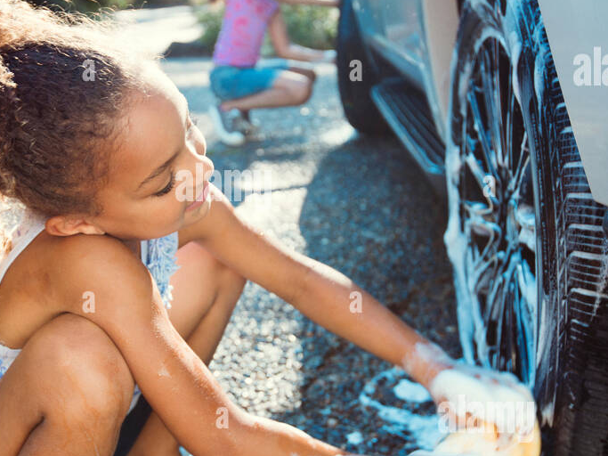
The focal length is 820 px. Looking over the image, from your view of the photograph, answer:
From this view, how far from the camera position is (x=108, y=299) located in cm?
119

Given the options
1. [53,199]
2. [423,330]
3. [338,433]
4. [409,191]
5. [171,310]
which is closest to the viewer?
[53,199]

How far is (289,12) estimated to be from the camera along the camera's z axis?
9.10 m

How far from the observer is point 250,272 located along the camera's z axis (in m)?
1.65

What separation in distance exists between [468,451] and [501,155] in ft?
2.00

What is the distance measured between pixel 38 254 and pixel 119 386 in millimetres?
243

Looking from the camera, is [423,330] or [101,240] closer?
[101,240]

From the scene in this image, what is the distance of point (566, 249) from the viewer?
1241mm

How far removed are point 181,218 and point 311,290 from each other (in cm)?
42

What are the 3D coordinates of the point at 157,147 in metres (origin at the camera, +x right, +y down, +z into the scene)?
(-0.22, -0.12, 1.22)

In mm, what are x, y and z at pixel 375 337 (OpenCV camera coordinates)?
(136, 212, 1615)

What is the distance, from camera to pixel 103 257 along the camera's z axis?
47.2 inches

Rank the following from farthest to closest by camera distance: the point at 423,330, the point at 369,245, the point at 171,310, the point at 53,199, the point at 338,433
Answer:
the point at 369,245, the point at 423,330, the point at 338,433, the point at 171,310, the point at 53,199

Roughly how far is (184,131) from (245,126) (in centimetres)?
360

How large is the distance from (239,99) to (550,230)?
3.67m

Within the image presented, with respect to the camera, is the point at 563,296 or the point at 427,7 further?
the point at 427,7

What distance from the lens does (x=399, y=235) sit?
2.97 meters

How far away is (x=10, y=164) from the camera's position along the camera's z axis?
1.20m

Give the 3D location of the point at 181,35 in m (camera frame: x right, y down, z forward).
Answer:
(-1.63, -2.55, 10.79)

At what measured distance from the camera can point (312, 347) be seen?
7.31ft

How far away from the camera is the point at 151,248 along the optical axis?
145cm

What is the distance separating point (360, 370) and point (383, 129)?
97.6 inches

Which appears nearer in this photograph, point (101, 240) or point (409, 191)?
point (101, 240)
